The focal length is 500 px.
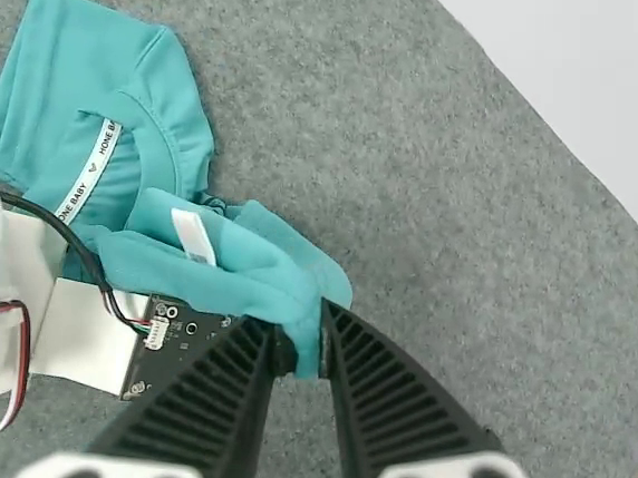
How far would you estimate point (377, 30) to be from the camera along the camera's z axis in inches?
15.84

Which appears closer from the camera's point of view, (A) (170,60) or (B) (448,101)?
(A) (170,60)

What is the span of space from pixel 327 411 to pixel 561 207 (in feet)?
0.968

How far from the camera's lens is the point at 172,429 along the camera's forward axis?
0.088m

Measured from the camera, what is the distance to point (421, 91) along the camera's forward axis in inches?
16.34

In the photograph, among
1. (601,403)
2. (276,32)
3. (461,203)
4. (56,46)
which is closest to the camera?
(56,46)

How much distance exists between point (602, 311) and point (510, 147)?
7.38 inches

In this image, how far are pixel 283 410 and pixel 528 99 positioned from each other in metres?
0.346

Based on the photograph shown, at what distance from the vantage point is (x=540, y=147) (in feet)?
1.534

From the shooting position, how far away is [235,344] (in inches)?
4.45

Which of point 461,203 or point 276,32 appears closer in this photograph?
point 276,32

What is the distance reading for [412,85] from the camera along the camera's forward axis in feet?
1.353

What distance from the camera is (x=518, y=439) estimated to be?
42.5 centimetres

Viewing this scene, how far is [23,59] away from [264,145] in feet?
0.489

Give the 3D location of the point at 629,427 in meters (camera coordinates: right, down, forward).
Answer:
(0.303, 0.184, 0.482)

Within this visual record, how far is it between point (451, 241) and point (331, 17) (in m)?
0.202

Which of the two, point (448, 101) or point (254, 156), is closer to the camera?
point (254, 156)

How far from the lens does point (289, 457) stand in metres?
0.343

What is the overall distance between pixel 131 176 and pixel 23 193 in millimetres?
57

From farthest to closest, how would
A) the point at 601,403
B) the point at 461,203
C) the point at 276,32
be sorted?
the point at 601,403
the point at 461,203
the point at 276,32

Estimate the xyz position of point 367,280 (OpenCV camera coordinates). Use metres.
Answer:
(0.037, 0.031, 0.379)

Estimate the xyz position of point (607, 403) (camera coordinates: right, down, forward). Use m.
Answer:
(0.275, 0.157, 0.473)

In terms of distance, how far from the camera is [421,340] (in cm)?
39.4
